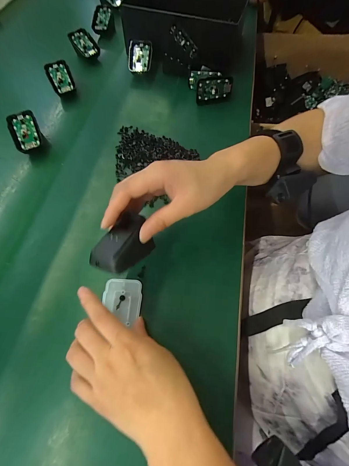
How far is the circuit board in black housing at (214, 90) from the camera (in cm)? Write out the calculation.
Edges: (195, 90), (231, 90)
Physical span ≈ 6.9 cm
Span in the image = 231 − 195 = 36 px
Focal length ≈ 230 px
Depth = focal length × physical span / span in the image = 230 × 6.9 / 36 = 44.1 cm
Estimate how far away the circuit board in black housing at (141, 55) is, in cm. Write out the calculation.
Edges: (140, 40), (140, 74)
Physical span ≈ 6.9 cm
Span in the image = 74 − 40 = 34 px
Depth = focal length × physical span / span in the image = 230 × 6.9 / 34 = 46.7 cm
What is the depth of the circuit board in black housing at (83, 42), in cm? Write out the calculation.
Edges: (76, 30), (92, 59)
Physical span ≈ 7.4 cm
Span in the image = √((92 − 76)² + (59 − 30)²) = 33 px
Depth = focal length × physical span / span in the image = 230 × 7.4 / 33 = 51.6 cm
